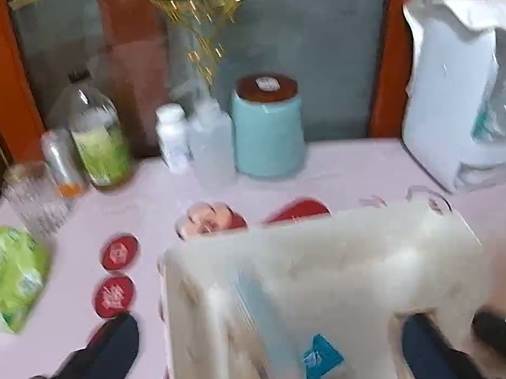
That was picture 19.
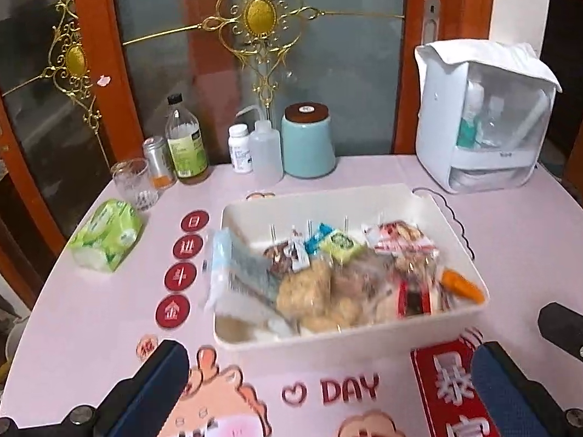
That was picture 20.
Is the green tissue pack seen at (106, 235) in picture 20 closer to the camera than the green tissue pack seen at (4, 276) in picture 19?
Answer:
No
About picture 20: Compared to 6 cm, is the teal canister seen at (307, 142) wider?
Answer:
Yes
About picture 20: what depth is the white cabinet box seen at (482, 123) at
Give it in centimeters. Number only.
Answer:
56.3
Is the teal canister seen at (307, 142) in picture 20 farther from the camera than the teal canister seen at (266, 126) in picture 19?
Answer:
Yes
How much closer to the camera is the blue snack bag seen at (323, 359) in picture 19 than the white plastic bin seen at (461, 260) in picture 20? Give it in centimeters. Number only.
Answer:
12.2
